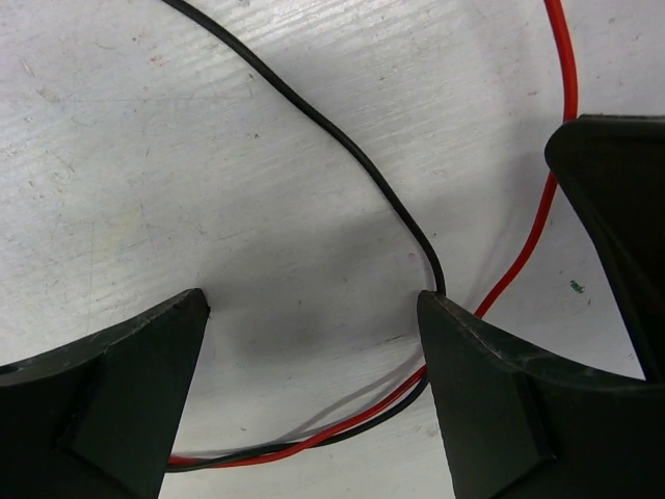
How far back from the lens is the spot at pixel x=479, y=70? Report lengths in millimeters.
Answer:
126
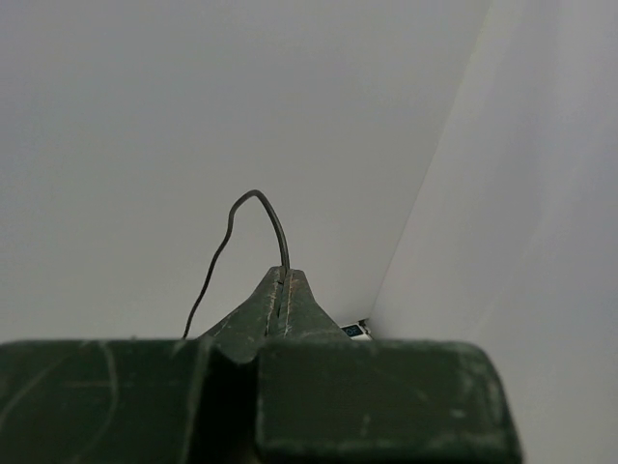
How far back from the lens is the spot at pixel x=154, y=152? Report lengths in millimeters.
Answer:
505
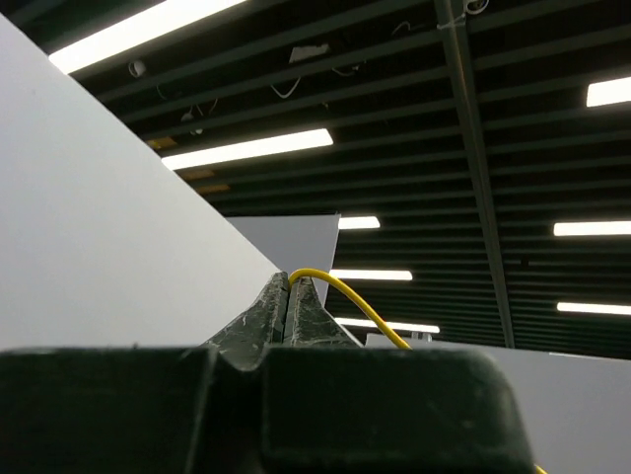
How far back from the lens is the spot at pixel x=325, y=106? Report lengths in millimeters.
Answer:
1848
